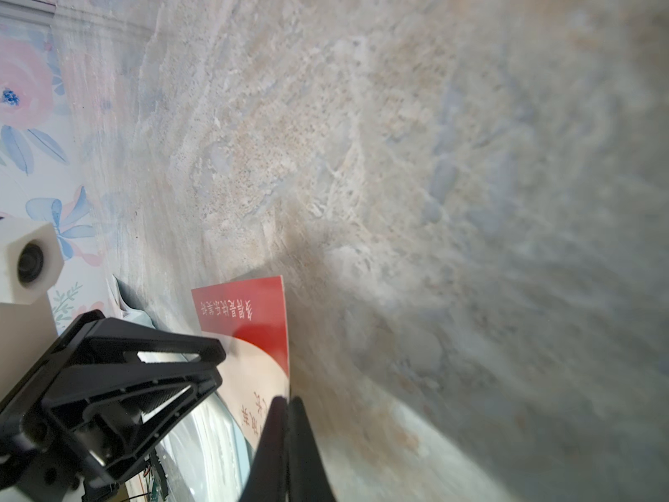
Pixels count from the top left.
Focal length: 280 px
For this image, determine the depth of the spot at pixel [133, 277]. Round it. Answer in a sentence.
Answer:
The spot at pixel [133, 277] has a depth from the camera of 34 cm.
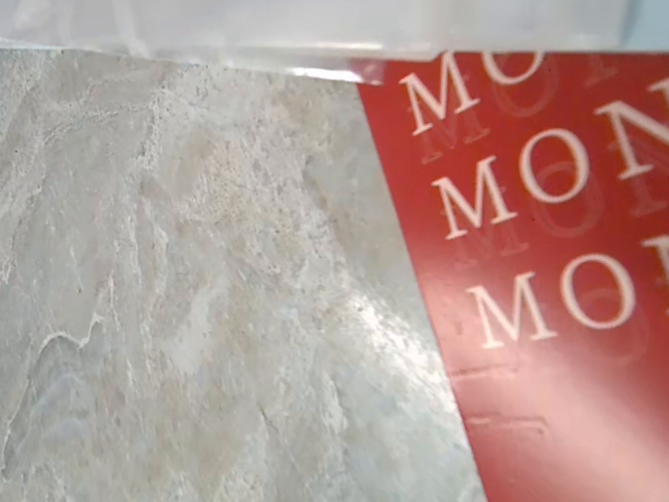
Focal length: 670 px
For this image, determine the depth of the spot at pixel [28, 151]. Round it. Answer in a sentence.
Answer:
The spot at pixel [28, 151] has a depth from the camera of 28 cm.
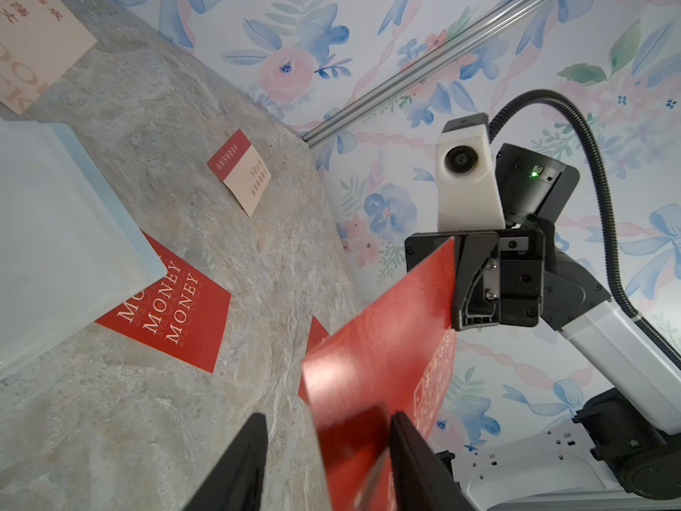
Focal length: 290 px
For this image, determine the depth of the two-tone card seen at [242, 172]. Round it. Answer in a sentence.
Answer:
The two-tone card seen at [242, 172] has a depth from the camera of 45 cm.
